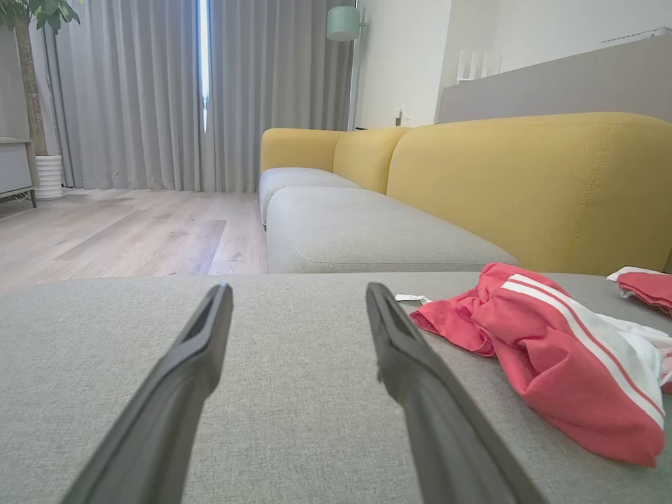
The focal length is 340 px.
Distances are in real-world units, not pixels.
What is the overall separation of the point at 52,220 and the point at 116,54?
1.959 metres

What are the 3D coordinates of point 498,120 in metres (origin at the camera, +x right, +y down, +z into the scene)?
(0.488, -0.398, 1.095)

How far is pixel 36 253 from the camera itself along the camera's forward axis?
4.792ft

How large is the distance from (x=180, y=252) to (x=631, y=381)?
1708mm

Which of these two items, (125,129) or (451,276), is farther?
(125,129)

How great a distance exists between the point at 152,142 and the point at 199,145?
470 mm

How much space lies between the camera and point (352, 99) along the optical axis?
139.04 inches

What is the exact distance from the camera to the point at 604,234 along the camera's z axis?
0.776 meters

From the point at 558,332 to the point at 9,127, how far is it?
366.4cm

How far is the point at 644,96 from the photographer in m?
0.919

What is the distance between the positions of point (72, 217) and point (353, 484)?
2681 mm

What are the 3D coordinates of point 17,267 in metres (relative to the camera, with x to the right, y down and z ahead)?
(-1.362, 0.061, 1.288)

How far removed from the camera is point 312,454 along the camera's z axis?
21.1cm

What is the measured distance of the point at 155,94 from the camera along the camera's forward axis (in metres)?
3.197

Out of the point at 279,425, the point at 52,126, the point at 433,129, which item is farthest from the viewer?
the point at 52,126

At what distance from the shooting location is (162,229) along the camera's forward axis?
6.594ft

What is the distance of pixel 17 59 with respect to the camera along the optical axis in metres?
2.502

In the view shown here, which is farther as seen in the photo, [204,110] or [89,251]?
[204,110]

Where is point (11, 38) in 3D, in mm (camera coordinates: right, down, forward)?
(-2608, -1749, 2421)

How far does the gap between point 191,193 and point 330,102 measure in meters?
1.717

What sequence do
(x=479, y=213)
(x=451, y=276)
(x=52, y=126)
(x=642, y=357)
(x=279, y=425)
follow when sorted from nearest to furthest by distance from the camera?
1. (x=279, y=425)
2. (x=642, y=357)
3. (x=451, y=276)
4. (x=479, y=213)
5. (x=52, y=126)

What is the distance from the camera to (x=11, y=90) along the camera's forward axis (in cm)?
243.0

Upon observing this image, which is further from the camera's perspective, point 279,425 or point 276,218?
point 276,218
